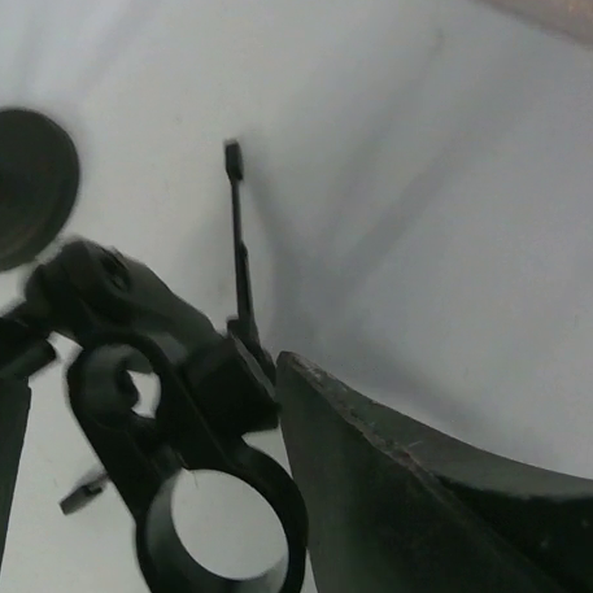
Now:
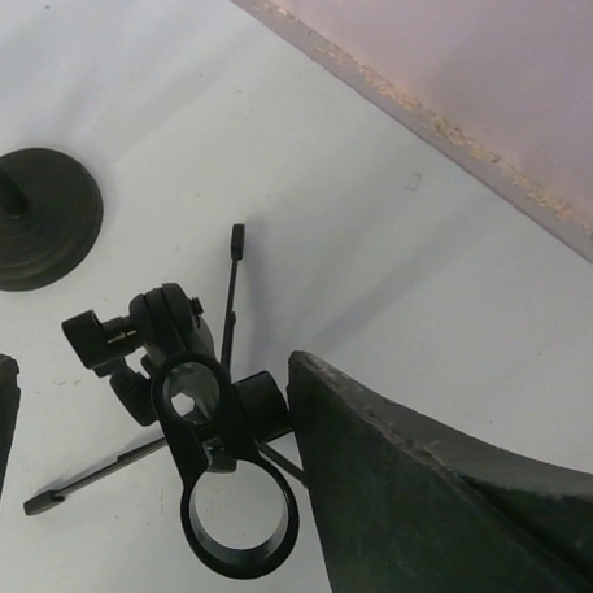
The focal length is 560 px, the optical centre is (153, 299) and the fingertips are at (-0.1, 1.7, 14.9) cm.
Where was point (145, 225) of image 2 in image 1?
[127, 167]
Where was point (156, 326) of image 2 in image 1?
[55, 304]
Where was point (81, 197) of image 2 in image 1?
[50, 154]
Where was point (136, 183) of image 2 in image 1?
[110, 123]
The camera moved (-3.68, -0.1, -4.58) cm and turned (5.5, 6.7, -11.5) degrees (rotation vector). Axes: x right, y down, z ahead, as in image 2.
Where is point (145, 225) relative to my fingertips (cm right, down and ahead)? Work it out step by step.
In image 1: (127, 167)
Lens distortion: small
With the camera's turn undone = (127, 167) rotated by (-5.5, -6.7, 11.5) degrees = (84, 212)
Disparity in x = 84 − 145 = -61 px
Pixels from centre = 84 − 153 = -69 px
Depth = (focal length × move right − pixels from centre × move ahead) / disparity = (560 × (-3.68) − (-69) × (-4.58)) / (-61) = (-2060.8 − 316.02) / (-61) = -2376.82 / (-61) = 39.0 cm
Right of the camera = (x − centre x) × depth / focal length = (145 − 153) × 39.0 / 560 = -0.6 cm
Down from the camera = (y − centre y) × depth / focal length = (225 − 299) × 39.0 / 560 = -5.2 cm
From the fingertips = (right, down, depth) − fingertips = (-0.6, -5.2, 39.0) − (-0.1, 1.7, 14.9) = (-0.5, -6.9, 24.1) cm
Between the fingers? no
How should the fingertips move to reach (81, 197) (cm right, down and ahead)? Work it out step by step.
In image 1: (50, 154)
Lens distortion: small
With the camera's turn undone = (50, 154) rotated by (-5.5, -6.7, 11.5) degrees = (10, 183)
Disparity in x = 10 − 81 = -71 px
Pixels from centre = 10 − 153 = -143 px
Depth = (focal length × move right − pixels from centre × move ahead) / disparity = (560 × (-3.68) − (-143) × (-4.58)) / (-71) = (-2060.8 − 654.94) / (-71) = -2715.74 / (-71) = 38.2 cm
Right of the camera = (x − centre x) × depth / focal length = (81 − 153) × 38.2 / 560 = -4.9 cm
Down from the camera = (y − centre y) × depth / focal length = (197 − 299) × 38.2 / 560 = -7.0 cm
From the fingertips = (right, down, depth) − fingertips = (-4.9, -7.0, 38.2) − (-0.1, 1.7, 14.9) = (-4.8, -8.7, 23.3) cm
Between the fingers? no
